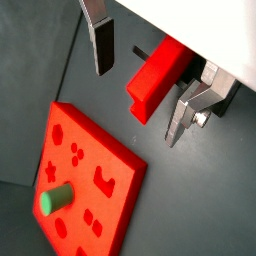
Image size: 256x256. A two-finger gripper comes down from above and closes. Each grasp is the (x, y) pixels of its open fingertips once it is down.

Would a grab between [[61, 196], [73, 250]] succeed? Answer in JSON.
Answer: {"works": false, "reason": "finger_hits_object"}

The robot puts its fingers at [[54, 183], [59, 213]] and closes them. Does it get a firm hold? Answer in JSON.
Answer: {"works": true}

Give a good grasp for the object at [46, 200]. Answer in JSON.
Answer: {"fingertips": [[56, 179], [63, 215]]}

